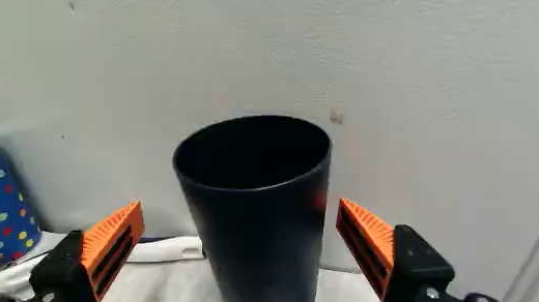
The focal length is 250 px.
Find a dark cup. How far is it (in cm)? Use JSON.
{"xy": [252, 172], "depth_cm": 18.6}
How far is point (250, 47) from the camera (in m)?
0.172
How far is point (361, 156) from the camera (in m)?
0.187
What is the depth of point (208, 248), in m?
0.143
